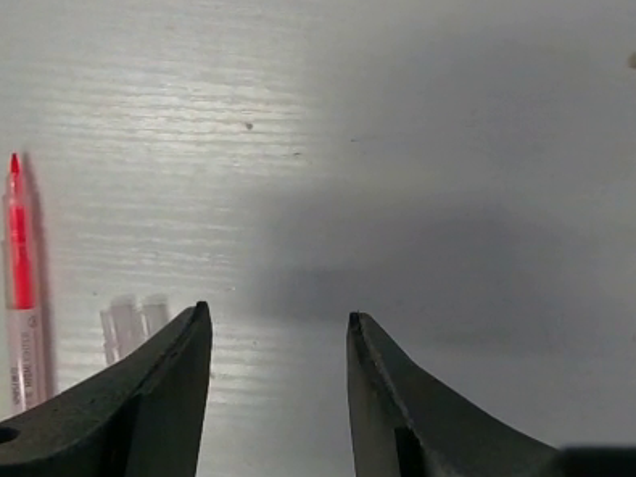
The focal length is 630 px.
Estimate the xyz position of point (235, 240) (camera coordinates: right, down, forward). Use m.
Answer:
(-0.024, 0.001, 0.187)

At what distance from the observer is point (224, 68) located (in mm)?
178

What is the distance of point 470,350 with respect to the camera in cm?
19.0

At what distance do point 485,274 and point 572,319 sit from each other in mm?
30

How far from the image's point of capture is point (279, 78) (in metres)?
0.178

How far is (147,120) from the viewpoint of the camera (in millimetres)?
181

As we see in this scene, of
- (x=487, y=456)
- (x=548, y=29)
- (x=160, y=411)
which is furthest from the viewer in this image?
(x=548, y=29)

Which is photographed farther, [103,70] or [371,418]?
[103,70]

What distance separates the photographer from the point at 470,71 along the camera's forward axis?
6.93 inches

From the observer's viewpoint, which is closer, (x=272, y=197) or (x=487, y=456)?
(x=487, y=456)

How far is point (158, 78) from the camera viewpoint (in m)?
0.179

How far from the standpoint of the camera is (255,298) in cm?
19.0

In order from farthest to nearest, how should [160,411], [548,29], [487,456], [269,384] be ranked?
1. [269,384]
2. [548,29]
3. [160,411]
4. [487,456]

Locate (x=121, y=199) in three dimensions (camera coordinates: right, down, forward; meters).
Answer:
(-0.058, -0.012, 0.186)

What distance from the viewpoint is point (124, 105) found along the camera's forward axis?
181mm

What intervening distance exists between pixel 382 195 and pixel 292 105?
0.036m

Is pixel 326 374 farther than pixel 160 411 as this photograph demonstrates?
Yes

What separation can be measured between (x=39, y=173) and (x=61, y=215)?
0.045 ft

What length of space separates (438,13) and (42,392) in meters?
0.164

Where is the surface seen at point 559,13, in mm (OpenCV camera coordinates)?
(66, -61, 173)

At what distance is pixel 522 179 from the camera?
181mm

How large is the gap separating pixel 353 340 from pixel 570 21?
10.8cm

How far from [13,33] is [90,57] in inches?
0.92
